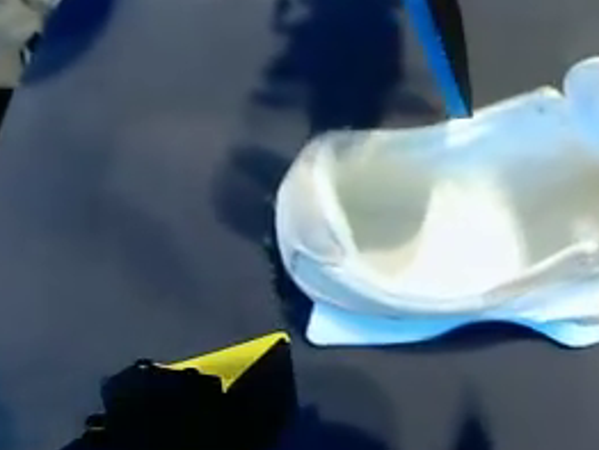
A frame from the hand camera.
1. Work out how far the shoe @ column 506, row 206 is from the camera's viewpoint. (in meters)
~0.211 meters.
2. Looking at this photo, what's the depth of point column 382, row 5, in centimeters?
~35.9 centimeters.
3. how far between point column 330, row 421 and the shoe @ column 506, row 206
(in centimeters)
~15.0 centimeters.
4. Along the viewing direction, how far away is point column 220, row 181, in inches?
~12.2 inches.
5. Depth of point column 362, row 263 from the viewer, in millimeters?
~188 millimeters.
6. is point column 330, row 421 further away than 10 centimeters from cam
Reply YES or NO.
YES.
